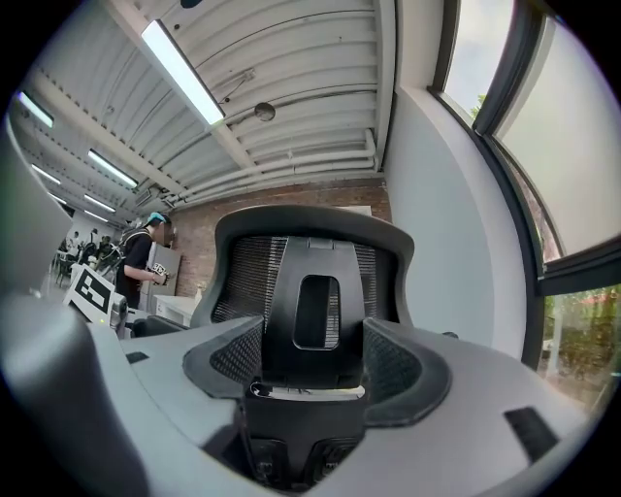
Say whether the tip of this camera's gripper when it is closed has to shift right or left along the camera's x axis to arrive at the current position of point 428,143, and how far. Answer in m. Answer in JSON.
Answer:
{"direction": "right", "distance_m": 0.741}

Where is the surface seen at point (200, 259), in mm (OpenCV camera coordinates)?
(-1893, 240, 2157)

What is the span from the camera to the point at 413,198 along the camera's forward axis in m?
1.013

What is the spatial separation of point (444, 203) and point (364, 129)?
4.953 feet

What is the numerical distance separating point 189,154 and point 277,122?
65.05 inches

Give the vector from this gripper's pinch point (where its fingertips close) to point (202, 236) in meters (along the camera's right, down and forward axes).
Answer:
(-1.964, -0.221, 2.196)

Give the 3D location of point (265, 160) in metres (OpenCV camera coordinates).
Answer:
(-0.719, -1.338, 2.067)

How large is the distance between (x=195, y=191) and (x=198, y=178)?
469 mm

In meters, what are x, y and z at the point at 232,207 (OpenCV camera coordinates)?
(-1.342, -0.655, 2.287)

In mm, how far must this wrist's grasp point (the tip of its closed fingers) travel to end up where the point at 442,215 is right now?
950

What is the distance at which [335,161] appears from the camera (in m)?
1.653

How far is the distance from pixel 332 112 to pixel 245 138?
47.76 inches

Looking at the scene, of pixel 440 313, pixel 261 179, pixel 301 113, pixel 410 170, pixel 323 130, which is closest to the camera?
pixel 440 313

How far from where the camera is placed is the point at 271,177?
1881 mm

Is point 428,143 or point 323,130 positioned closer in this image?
point 428,143

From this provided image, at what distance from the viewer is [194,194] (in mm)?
2320

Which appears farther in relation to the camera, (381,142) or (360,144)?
(360,144)

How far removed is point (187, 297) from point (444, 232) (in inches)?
128.00

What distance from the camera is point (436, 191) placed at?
0.689 metres

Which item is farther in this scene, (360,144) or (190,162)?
(190,162)

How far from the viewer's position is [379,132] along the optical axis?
1318 millimetres

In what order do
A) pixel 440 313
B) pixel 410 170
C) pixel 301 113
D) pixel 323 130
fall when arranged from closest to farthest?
1. pixel 440 313
2. pixel 410 170
3. pixel 301 113
4. pixel 323 130

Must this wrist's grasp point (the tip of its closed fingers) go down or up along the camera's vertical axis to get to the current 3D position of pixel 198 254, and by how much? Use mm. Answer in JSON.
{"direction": "down", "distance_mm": 108}

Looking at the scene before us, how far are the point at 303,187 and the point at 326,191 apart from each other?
14.13 inches

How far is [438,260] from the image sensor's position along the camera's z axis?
714mm

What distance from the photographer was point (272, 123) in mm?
1479

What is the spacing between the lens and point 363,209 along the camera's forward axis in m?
1.417
